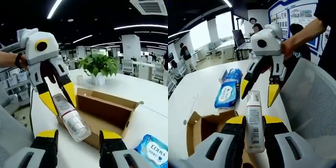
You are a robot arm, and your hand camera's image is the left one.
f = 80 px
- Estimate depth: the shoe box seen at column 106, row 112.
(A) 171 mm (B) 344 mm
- (B)
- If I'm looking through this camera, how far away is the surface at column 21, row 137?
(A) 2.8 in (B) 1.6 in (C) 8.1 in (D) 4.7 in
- (C)
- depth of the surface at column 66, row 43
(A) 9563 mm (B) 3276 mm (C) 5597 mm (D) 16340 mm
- (C)
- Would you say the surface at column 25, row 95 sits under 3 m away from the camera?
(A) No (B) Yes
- (B)
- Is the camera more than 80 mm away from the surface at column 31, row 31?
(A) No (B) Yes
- (B)
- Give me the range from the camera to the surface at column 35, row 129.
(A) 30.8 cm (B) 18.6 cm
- (A)
